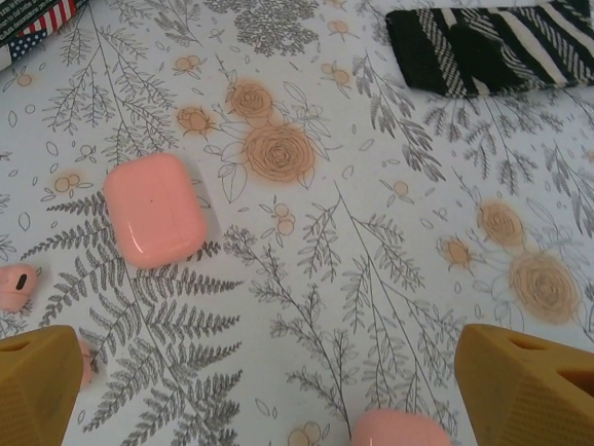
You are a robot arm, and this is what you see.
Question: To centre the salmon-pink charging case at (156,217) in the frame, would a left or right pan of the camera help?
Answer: Left

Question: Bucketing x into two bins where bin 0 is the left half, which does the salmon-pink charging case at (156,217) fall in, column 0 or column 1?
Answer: Column 0

